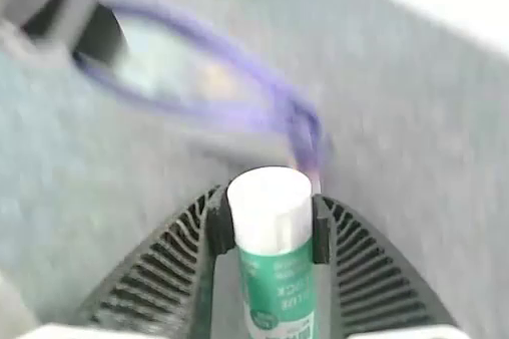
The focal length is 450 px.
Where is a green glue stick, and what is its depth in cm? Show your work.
Pixel: (278, 282)
Opposite edges: (239, 264), (312, 260)
Size in pixels = sqrt((312 - 239)^2 + (264 - 260)^2) = 73 px
Actual size: about 2.0 cm
Distance = focal length * actual size / size in pixels = 450 * 2.0 / 73 = 12.3 cm
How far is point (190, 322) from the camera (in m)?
0.079
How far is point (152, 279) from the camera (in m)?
0.089
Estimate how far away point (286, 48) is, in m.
0.487
